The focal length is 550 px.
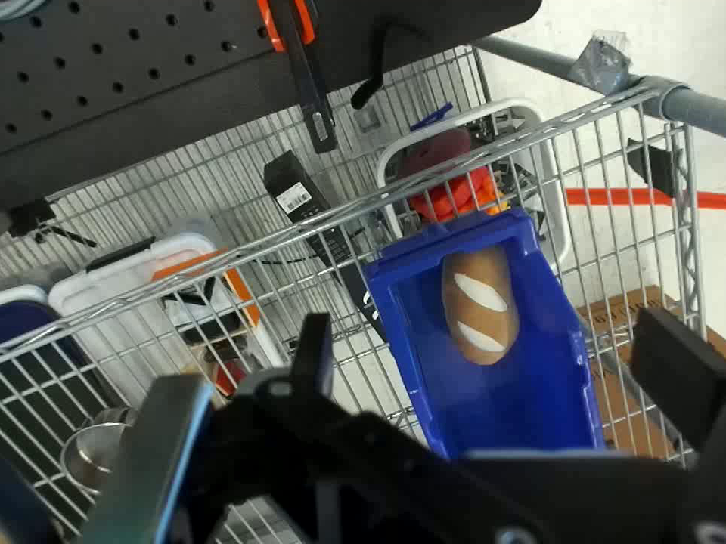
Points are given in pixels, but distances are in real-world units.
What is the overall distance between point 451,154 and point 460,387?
1.577ft

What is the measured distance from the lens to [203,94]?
415 millimetres

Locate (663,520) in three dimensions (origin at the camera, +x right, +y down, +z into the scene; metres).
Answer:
(0.045, 0.037, 0.080)

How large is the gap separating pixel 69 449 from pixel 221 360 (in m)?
0.45

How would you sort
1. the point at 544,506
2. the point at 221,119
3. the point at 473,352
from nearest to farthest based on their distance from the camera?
the point at 544,506 < the point at 221,119 < the point at 473,352

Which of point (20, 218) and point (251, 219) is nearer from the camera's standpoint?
point (20, 218)

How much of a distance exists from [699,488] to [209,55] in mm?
404

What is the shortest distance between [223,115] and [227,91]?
18mm

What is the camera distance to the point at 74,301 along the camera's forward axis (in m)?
0.93

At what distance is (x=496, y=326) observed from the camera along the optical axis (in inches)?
18.54

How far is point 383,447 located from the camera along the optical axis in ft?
0.29

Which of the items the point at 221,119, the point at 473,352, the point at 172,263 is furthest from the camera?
the point at 172,263

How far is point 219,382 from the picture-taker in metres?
1.00

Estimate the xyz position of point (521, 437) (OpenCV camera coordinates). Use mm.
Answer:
(165, 173, 570)

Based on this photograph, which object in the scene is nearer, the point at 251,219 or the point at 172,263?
the point at 172,263

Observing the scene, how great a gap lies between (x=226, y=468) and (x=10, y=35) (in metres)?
0.39

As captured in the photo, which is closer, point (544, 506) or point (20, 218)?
point (544, 506)

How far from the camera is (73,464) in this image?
546 mm

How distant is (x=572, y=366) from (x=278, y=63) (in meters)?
0.32

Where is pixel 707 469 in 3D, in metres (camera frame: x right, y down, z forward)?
(0.053, 0.031, 0.083)

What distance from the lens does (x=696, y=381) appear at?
0.12 metres

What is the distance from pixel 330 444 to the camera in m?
0.09

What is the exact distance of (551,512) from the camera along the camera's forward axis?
0.08 meters
